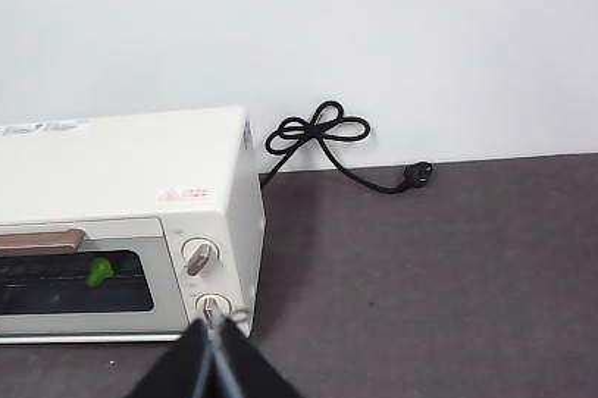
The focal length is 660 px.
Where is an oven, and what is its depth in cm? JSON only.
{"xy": [87, 229], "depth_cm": 65.1}
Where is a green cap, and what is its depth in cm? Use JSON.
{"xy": [100, 272], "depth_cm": 68.3}
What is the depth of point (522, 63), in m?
0.888
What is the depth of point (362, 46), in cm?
90.1
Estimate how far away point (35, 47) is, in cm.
96.4
